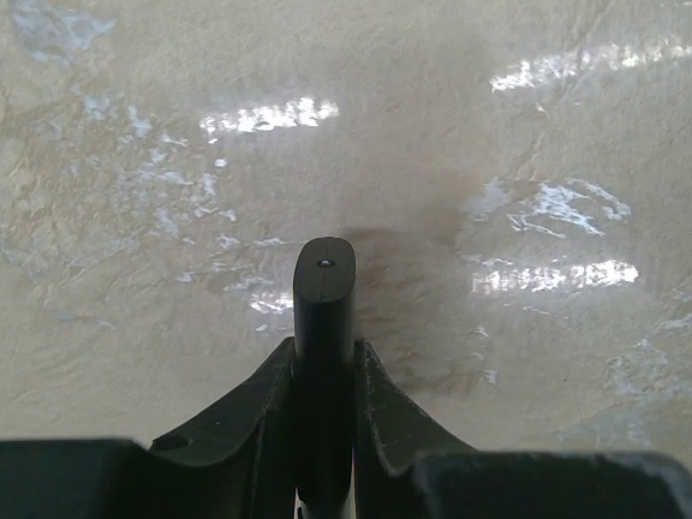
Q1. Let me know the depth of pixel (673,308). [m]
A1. It's 0.131 m away.

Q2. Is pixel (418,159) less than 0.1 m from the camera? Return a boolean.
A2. false

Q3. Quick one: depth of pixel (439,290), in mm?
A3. The depth is 142 mm.

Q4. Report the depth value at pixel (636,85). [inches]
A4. It's about 4.6 in away.

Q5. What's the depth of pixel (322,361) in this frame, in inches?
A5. Depth: 4.0 in.

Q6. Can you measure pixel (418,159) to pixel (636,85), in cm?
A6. That's roughly 5.7 cm.

